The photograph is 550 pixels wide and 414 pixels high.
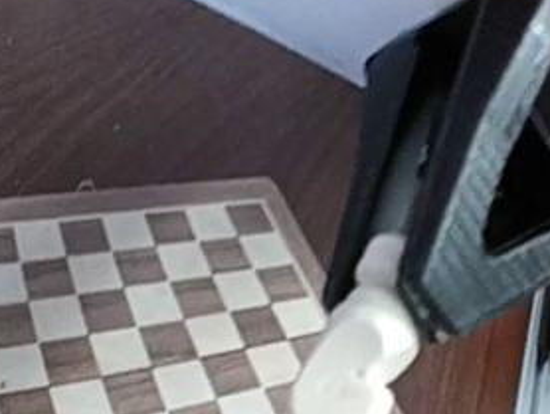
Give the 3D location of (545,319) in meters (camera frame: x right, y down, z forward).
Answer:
(0.229, 0.097, 0.531)

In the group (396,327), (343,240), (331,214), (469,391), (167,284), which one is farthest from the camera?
(331,214)

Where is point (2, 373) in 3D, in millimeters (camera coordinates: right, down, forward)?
(-153, 90, 344)

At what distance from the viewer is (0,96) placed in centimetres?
53.2

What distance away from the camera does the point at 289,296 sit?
17.57 inches

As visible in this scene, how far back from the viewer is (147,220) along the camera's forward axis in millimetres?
456

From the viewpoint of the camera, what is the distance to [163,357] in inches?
15.11

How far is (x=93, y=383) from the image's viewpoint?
358 millimetres

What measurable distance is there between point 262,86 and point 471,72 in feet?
1.78

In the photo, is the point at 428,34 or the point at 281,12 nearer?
the point at 428,34

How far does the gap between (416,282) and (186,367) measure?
298 millimetres

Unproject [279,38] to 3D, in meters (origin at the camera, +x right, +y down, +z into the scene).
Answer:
(0.003, -0.205, 0.800)

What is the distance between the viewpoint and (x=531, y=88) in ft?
0.40

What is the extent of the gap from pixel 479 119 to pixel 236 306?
0.33m

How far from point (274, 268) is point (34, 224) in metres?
0.17

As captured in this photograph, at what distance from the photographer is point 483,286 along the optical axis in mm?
113

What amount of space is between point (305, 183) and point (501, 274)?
1.504ft

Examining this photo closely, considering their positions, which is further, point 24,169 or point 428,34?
point 24,169

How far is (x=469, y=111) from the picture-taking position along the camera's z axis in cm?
12.1

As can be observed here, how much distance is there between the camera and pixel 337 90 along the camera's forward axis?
0.70 meters

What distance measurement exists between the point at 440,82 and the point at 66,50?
0.52m

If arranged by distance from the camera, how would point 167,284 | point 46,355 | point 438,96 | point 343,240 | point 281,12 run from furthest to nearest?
point 281,12 > point 167,284 > point 46,355 > point 438,96 > point 343,240

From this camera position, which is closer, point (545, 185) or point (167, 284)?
point (545, 185)
